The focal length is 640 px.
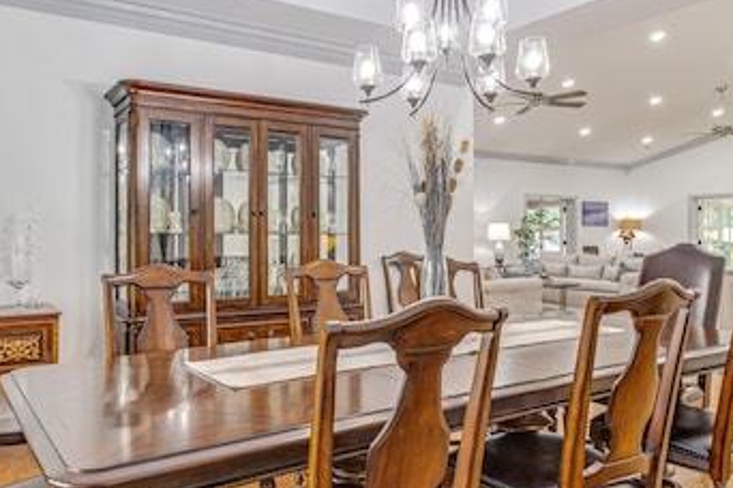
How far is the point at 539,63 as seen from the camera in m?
2.48

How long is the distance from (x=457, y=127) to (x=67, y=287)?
331cm

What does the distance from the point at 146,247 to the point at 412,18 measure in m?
1.96

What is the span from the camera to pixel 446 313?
1229 millimetres

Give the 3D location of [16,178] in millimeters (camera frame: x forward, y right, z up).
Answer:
(3448, -1961, 366)

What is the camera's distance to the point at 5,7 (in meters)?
3.41

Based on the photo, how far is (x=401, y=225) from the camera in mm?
5006

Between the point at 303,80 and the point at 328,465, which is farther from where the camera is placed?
the point at 303,80

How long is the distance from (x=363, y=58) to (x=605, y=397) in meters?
1.57

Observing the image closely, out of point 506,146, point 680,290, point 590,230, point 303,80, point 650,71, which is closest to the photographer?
point 680,290

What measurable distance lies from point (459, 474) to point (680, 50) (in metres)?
7.86

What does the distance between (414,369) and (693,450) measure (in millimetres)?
1591

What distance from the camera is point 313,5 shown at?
3.84m

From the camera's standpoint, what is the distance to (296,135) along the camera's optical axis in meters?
4.02

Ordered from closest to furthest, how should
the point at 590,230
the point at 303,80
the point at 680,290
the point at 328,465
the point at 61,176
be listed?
1. the point at 328,465
2. the point at 680,290
3. the point at 61,176
4. the point at 303,80
5. the point at 590,230

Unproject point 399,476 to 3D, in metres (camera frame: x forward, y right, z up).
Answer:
(1.32, 0.06, -0.47)

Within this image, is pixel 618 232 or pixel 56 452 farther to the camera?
pixel 618 232

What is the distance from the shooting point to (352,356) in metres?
2.23

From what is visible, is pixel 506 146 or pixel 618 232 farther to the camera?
pixel 618 232

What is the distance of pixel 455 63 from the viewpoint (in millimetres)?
5235

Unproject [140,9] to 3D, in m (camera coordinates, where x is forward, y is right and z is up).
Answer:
(3.76, -1.36, 1.41)

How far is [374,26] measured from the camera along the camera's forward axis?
417 centimetres

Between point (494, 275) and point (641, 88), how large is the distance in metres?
3.26
